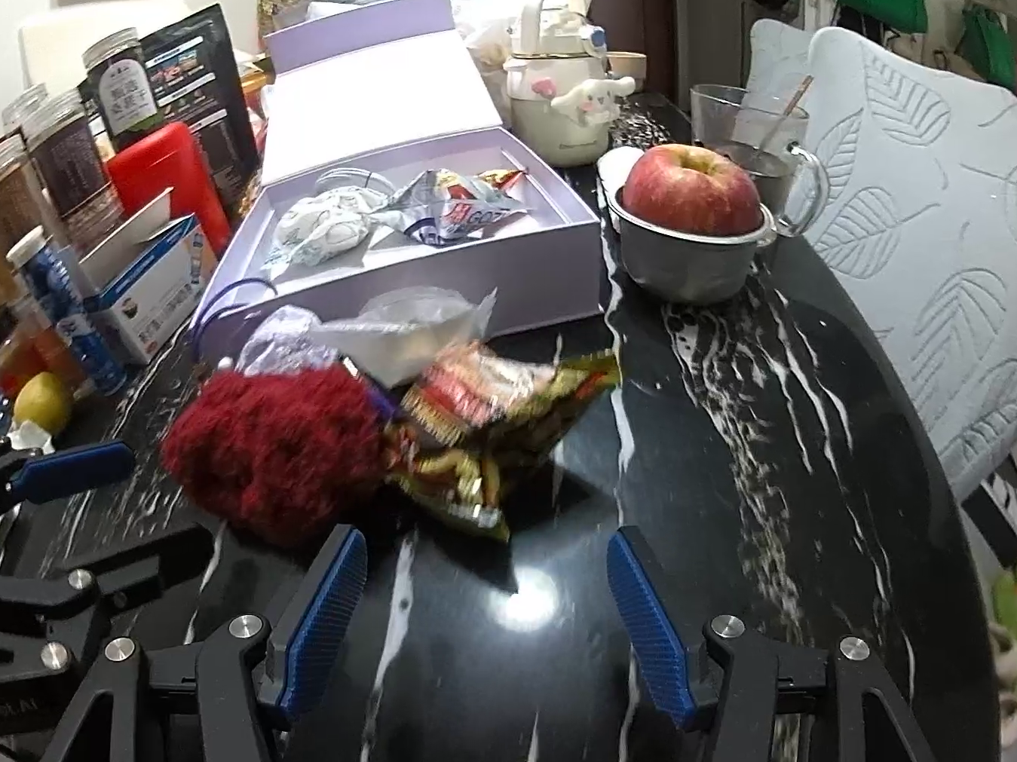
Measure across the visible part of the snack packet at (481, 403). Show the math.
Physical size ≈ 5.3 cm
Edges: (429, 367), (549, 452)
Size in pixels = √((549 − 429)² + (452 − 367)²) = 147 px
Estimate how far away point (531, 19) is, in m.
0.292
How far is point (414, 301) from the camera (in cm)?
17.5
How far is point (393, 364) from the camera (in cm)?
18.0
